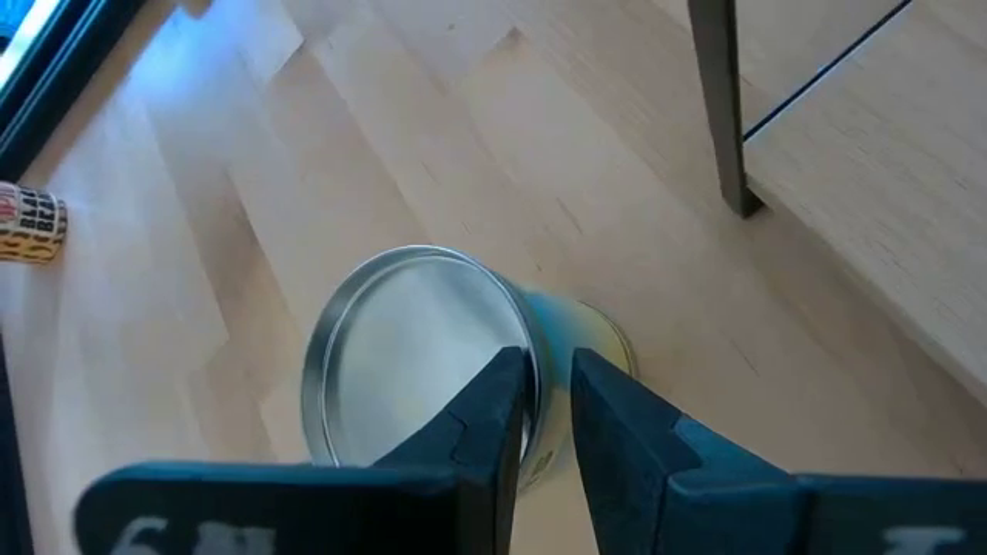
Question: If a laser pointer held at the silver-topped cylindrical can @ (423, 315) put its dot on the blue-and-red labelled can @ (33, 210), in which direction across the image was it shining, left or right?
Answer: left

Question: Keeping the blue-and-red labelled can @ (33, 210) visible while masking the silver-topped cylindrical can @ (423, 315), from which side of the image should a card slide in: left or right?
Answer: right

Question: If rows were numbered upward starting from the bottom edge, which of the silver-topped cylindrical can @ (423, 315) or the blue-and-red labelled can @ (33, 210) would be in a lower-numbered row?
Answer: the silver-topped cylindrical can

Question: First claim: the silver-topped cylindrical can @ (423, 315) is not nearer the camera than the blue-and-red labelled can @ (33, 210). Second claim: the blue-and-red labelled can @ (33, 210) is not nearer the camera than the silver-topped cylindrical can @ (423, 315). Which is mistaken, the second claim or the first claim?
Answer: the first claim

